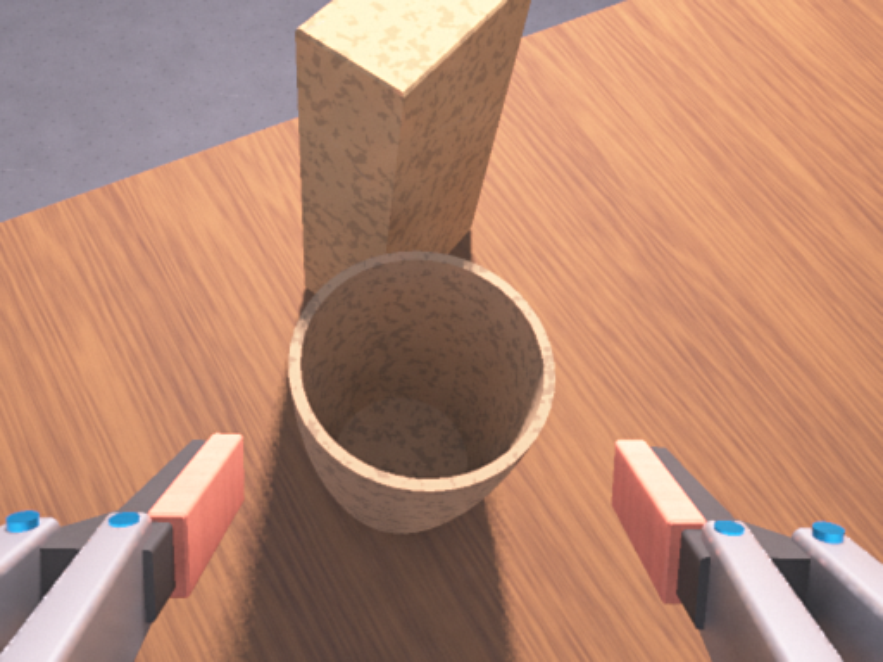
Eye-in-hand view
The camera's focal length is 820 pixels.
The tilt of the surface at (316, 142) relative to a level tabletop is 90°.
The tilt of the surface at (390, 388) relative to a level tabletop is 76°.
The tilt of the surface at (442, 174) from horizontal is 90°.
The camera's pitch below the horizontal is 60°.
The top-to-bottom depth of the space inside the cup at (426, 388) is 75mm.
